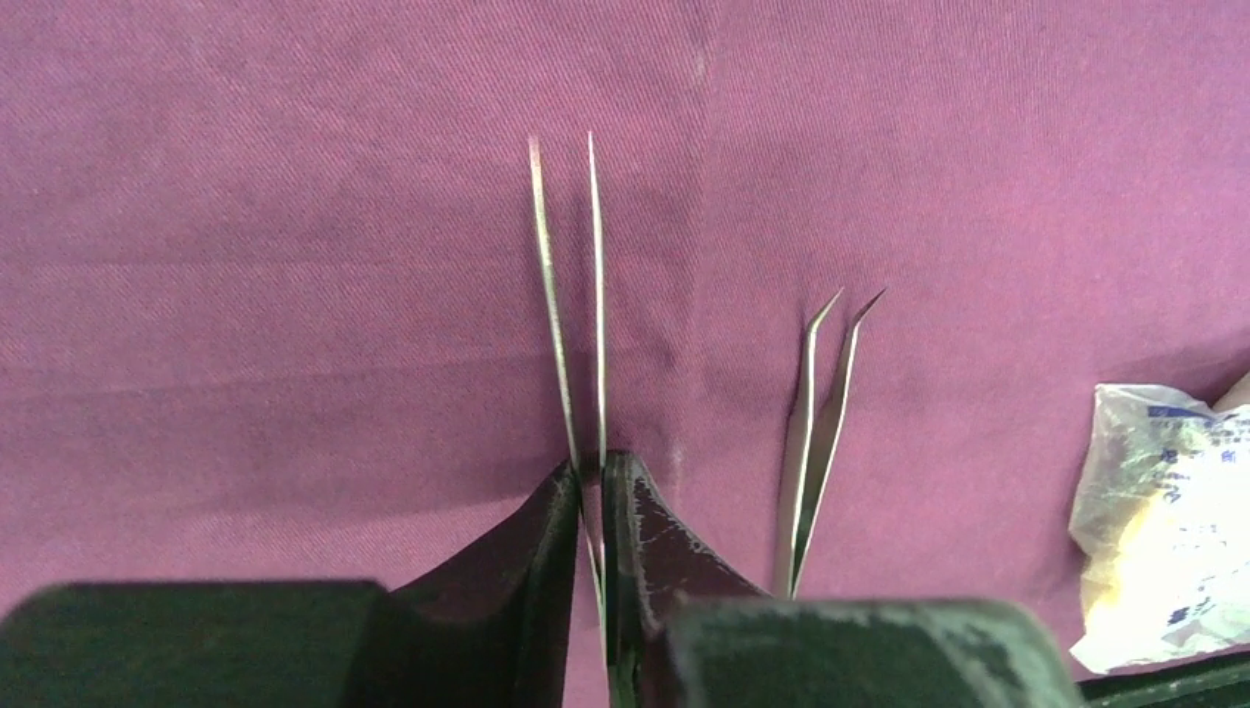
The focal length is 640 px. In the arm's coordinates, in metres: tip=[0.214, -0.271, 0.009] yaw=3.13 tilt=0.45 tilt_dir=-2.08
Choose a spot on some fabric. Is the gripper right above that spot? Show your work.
Fabric: at (279, 404)
Going straight down, the gripper lands at: (600, 463)
Offset right in the image ≈ -0.063 m
Offset up in the image ≈ 0.023 m
Image right, in the arm's axes = (cos(yaw), sin(yaw)) = (cos(3.13), sin(3.13)) = (-1.000, 0.012)
Image up, in the arm's axes = (-sin(yaw), cos(yaw)) = (-0.012, -1.000)
Move = offset right × image right + offset up × image up = -0.063 × (-1.000, 0.012) + 0.023 × (-0.012, -1.000) = (0.063, -0.024) m
Goal = tip + move = (0.214, -0.271) + (0.063, -0.024) = (0.277, -0.295) m
Length of the move = √(0.063² + (-0.024)²) = 0.067 m
Lined up (within 0.02 m)? 0.067 ≥ 0.02, so no
